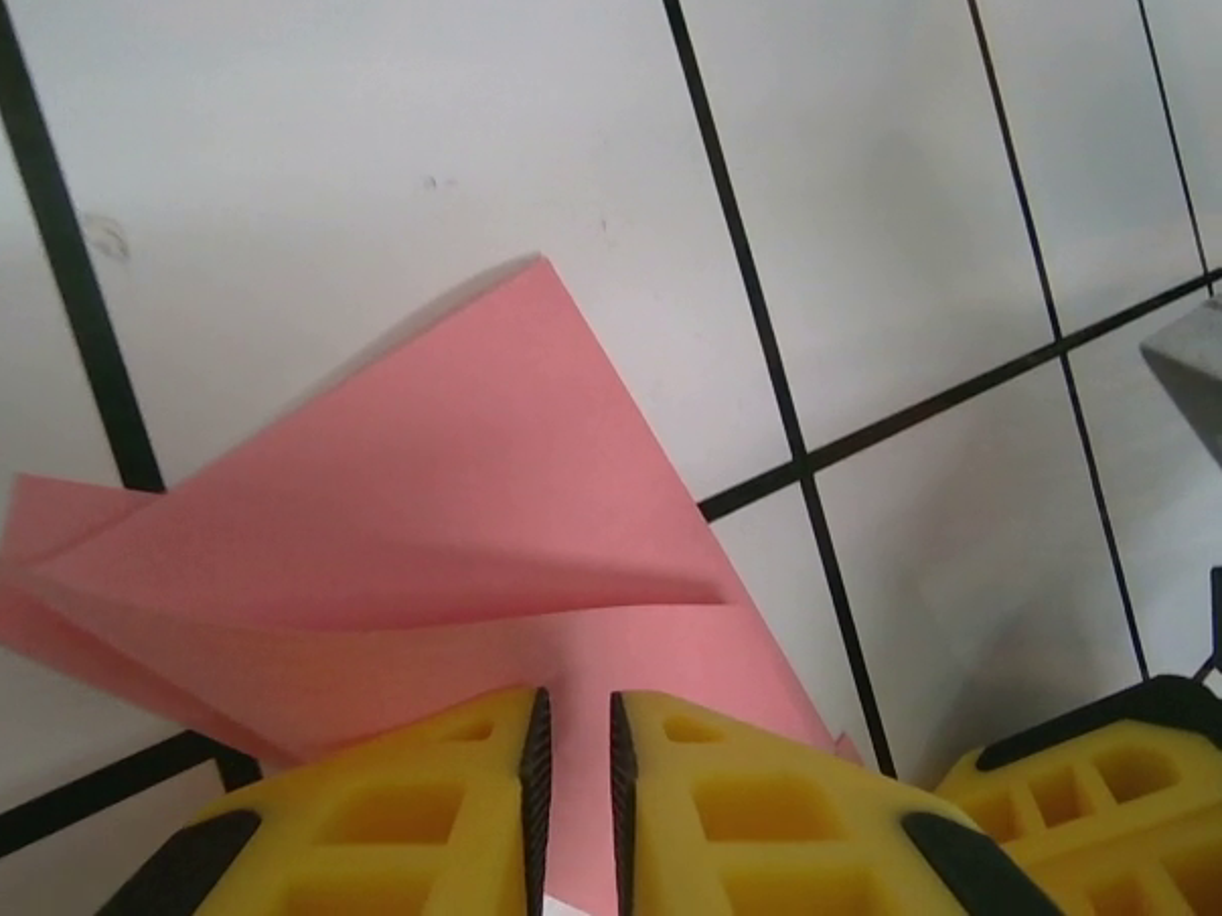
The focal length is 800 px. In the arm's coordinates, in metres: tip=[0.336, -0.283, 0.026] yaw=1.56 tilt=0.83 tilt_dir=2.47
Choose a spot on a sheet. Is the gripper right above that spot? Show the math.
Sheet: pixel (430, 531)
Where the gripper would land: (514, 706)
Gap right in the image ≈ -0.013 m
Gap up in the image ≈ 0.023 m
Image right, in the arm's axes = (cos(yaw), sin(yaw)) = (cos(1.56), sin(1.56)) = (0.011, 1.000)
Image up, in the arm's axes = (-sin(yaw), cos(yaw)) = (-1.000, 0.011)
Move = gap right × image right + gap up × image up = -0.013 × (0.011, 1.000) + 0.023 × (-1.000, 0.011) = (-0.023, -0.013) m
Goal = tip + move = (0.336, -0.283) + (-0.023, -0.013) = (0.313, -0.296) m
Length of the move = √((-0.023)² + (-0.013)²) = 0.026 m
Lined up (within 0.02 m)? 0.026 ≥ 0.02, so no
